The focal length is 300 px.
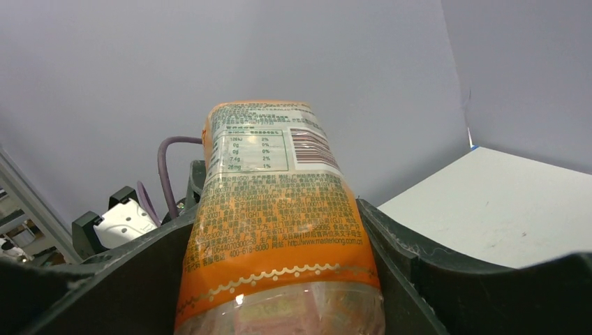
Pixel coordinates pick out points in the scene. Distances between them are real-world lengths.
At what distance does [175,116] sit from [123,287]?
0.64 m

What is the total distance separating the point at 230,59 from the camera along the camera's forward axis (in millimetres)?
647

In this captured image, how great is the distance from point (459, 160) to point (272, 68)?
1.940 feet

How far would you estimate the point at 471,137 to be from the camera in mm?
904

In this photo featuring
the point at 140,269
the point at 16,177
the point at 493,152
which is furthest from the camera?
the point at 493,152

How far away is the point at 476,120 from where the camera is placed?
0.85 metres

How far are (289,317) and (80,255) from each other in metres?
0.54

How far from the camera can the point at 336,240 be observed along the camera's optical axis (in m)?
0.10

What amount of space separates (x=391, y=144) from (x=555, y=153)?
1.201 feet

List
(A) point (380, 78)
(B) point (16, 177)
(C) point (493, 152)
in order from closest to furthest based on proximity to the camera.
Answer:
(B) point (16, 177)
(A) point (380, 78)
(C) point (493, 152)

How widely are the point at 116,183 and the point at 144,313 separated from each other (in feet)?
2.20

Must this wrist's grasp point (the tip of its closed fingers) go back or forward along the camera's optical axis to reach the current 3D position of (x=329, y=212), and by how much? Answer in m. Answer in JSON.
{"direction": "back", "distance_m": 0.044}

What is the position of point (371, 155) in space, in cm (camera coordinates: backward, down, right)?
(-82.3, -3.2, 21.2)

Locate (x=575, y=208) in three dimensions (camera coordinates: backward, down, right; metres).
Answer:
(-0.578, 0.080, 0.544)

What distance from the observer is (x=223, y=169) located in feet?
0.38

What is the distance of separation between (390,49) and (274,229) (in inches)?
30.29

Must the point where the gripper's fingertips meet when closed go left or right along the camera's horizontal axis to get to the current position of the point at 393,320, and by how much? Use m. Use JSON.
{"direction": "right", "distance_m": 0.034}

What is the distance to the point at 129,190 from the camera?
1.544 feet

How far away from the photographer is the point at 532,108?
0.69 meters

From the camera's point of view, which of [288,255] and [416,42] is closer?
[288,255]

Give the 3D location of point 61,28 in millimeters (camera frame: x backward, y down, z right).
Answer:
(-547, -254, -424)

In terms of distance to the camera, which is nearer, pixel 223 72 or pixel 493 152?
pixel 223 72

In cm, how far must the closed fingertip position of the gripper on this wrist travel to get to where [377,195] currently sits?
76.0

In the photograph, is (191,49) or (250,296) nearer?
(250,296)

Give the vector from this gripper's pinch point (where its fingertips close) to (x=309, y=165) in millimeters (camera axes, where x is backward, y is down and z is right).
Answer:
(27, -19, 9)

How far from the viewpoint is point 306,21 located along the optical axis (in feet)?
2.21

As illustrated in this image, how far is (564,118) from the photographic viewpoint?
637 millimetres
